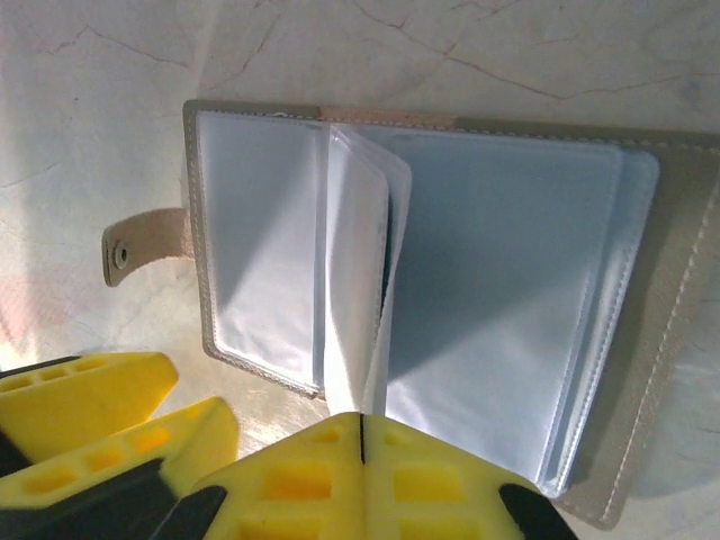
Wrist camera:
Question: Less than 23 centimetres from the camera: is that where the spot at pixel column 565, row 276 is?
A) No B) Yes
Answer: B)

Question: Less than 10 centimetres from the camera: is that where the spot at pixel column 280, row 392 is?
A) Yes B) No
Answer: B)

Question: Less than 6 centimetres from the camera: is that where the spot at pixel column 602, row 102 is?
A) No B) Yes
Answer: A)

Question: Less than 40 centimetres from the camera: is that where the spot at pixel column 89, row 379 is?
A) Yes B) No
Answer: A)

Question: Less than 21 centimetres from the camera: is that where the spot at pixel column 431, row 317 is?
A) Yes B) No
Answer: A)

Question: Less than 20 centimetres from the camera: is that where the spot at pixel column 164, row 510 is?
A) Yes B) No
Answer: A)

